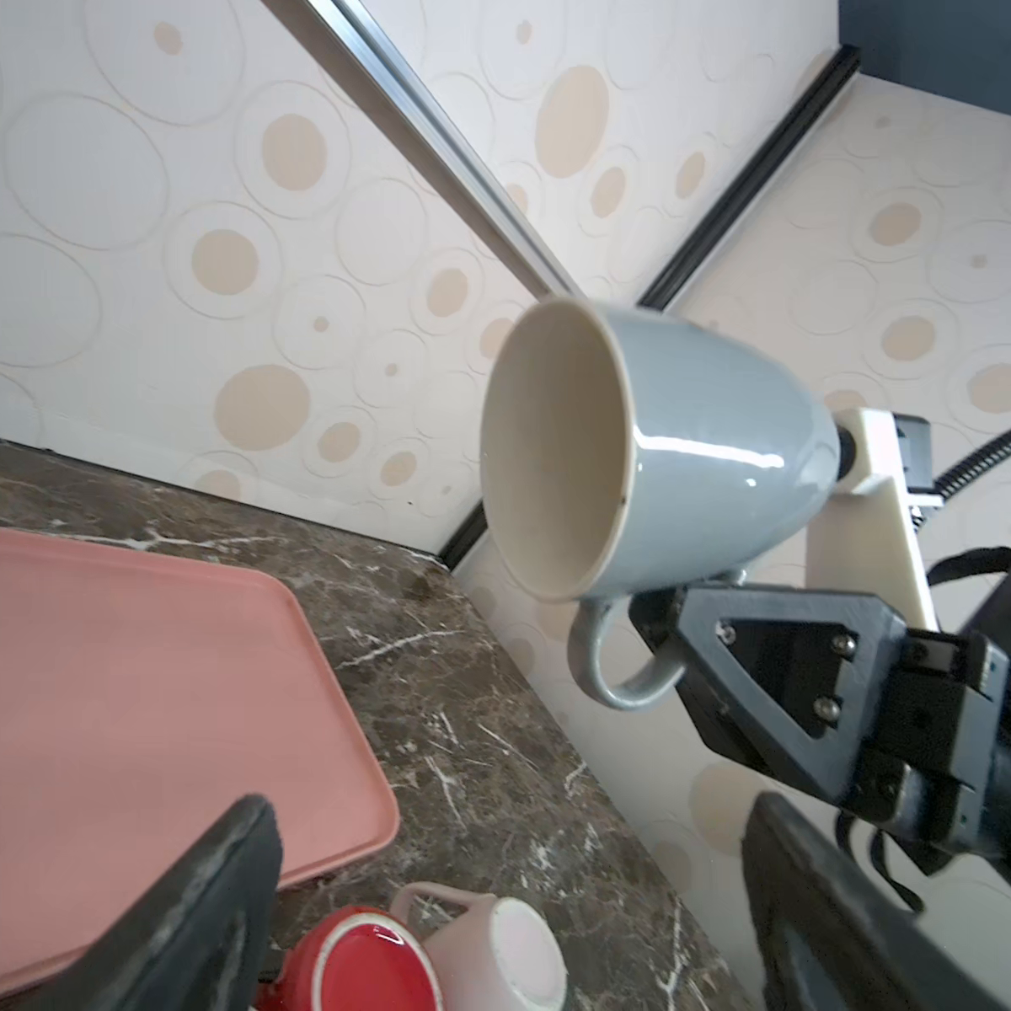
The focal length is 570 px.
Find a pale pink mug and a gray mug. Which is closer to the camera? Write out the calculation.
Pale pink mug: at (494, 953), depth ≈ 28.4 cm
Gray mug: at (657, 444), depth ≈ 13.3 cm
Compare the depths: 13.3 < 28.4
Answer: gray mug
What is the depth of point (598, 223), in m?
0.749
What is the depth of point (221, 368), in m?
0.583
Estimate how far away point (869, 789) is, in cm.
18.0
